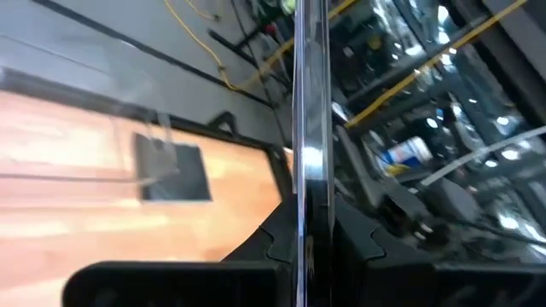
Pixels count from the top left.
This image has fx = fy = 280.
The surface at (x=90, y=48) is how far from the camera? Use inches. about 60.5 inches
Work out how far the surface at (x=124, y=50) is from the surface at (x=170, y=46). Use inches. about 19.2 inches
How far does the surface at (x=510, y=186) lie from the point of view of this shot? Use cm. about 274.7 centimetres
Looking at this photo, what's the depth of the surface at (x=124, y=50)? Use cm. about 174.0 centimetres
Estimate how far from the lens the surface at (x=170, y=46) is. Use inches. about 85.3 inches
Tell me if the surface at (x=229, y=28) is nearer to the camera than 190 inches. yes
